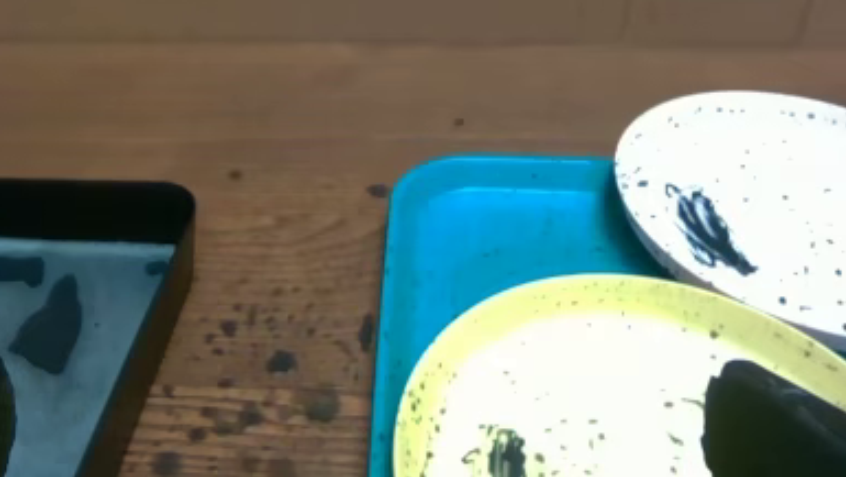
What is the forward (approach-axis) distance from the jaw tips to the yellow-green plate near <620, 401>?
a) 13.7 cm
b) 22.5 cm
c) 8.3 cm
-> a
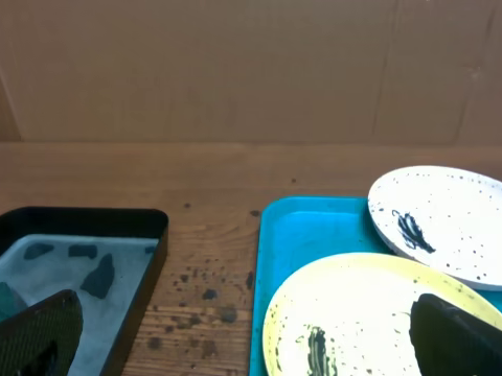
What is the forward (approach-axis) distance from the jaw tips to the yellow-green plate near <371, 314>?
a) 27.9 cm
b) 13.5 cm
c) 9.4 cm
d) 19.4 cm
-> b
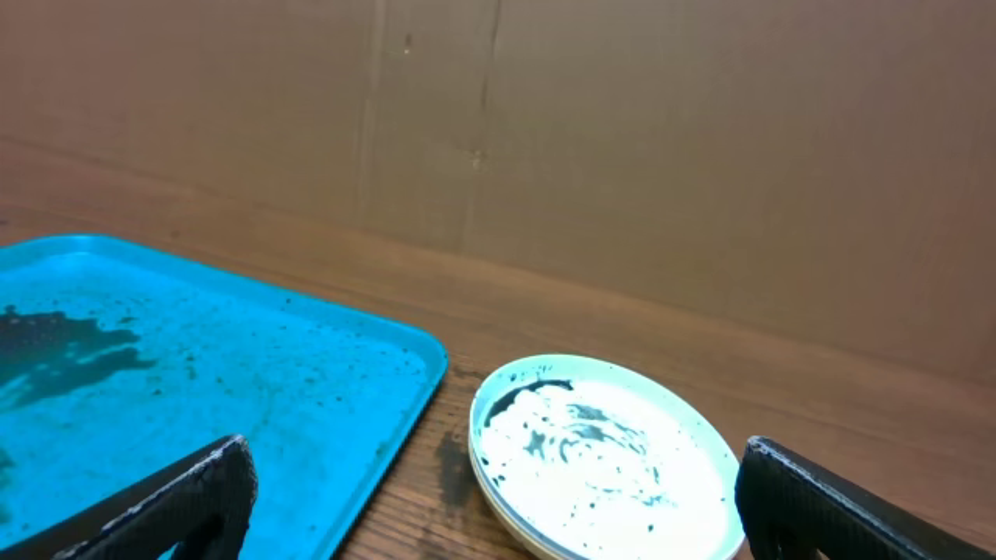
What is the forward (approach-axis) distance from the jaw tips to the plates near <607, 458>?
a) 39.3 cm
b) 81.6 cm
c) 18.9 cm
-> c
